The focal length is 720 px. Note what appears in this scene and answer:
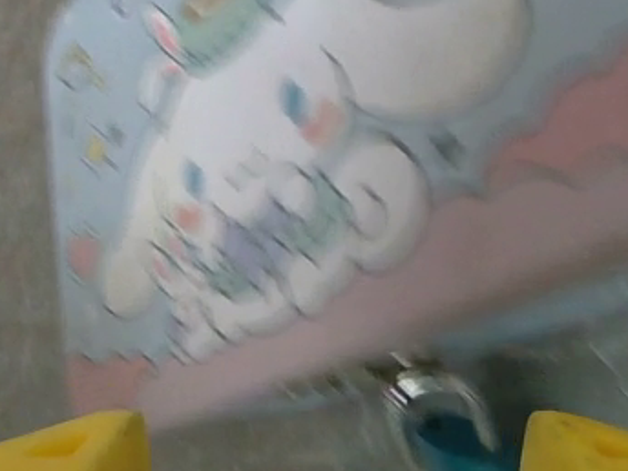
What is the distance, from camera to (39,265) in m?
0.414

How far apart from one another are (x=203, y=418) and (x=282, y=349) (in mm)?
31

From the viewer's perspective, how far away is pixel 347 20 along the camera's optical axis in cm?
11.8

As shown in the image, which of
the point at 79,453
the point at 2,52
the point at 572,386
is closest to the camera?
the point at 79,453

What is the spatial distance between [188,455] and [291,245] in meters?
0.184

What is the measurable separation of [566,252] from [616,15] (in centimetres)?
2.9

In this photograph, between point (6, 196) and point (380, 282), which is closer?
point (380, 282)

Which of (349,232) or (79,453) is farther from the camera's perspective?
(349,232)

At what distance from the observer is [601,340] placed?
0.161m

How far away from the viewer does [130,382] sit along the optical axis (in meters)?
0.168

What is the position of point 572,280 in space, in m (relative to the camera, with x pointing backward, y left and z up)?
(-0.089, -0.032, -0.006)

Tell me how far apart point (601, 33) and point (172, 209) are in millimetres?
101

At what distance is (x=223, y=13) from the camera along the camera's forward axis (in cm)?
14.6

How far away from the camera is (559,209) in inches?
3.45

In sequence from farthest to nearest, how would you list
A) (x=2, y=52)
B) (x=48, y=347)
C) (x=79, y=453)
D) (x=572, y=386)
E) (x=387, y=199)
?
(x=2, y=52) > (x=48, y=347) > (x=572, y=386) > (x=387, y=199) > (x=79, y=453)

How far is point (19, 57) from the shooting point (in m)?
0.471

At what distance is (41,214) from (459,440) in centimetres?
32.5

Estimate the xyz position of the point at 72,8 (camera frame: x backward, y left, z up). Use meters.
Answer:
(-0.207, 0.071, 0.067)

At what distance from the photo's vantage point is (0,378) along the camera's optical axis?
0.449 m

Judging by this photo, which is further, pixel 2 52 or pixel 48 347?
pixel 2 52

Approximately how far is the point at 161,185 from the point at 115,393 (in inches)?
2.02

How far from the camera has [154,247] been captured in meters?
0.163

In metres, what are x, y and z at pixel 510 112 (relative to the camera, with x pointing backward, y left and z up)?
(-0.093, -0.026, 0.016)
